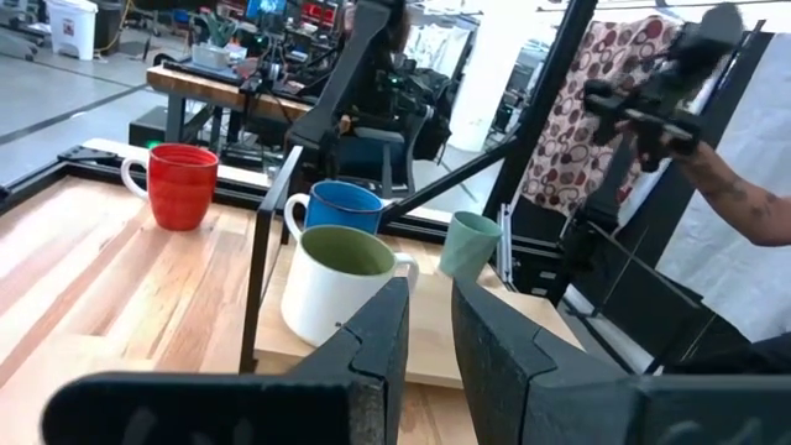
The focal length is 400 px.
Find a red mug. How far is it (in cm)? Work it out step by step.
Location: (179, 166)
Endpoints: (158, 224), (174, 144)
Size in pixels = √((174 - 158)² + (224 - 144)²) = 82 px
Physical size ≈ 11.5 cm
Distance = focal length · physical size / size in pixels = 400 · 11.5 / 82 = 56.1 cm
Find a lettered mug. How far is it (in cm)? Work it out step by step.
Location: (355, 261)
Endpoints: (282, 302), (384, 244)
Size in pixels = √((384 - 282)² + (302 - 244)²) = 117 px
Physical size ≈ 11.3 cm
Distance = focal length · physical size / size in pixels = 400 · 11.3 / 117 = 38.6 cm
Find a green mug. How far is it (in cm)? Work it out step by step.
Location: (473, 230)
Endpoints: (446, 238), (489, 256)
Size in pixels = √((489 - 446)² + (256 - 238)²) = 47 px
Physical size ≈ 7.8 cm
Distance = focal length · physical size / size in pixels = 400 · 7.8 / 47 = 66.4 cm
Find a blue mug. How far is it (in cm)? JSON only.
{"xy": [328, 204], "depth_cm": 43.2}
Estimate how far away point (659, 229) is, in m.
2.325
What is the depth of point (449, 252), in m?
0.682
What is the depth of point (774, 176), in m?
1.828
